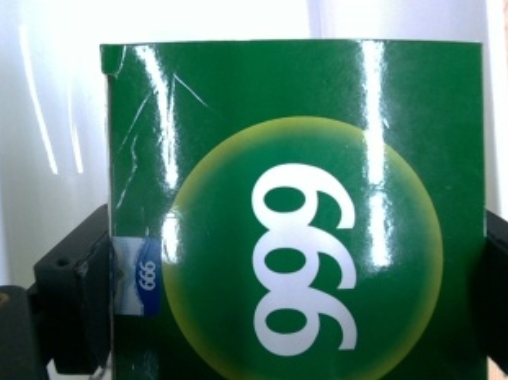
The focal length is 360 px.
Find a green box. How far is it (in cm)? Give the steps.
Position in the image: (298, 159)
Edge pixels: (111, 218), (482, 214)
Apparent span = sqrt((482 - 111)^2 + (218 - 214)^2) = 371 px
Actual span: about 7.7 cm
Depth = focal length * actual span / apparent span = 360 * 7.7 / 371 = 7.5 cm
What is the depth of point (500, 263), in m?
0.070
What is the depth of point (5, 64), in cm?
20.9
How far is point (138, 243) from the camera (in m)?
0.074
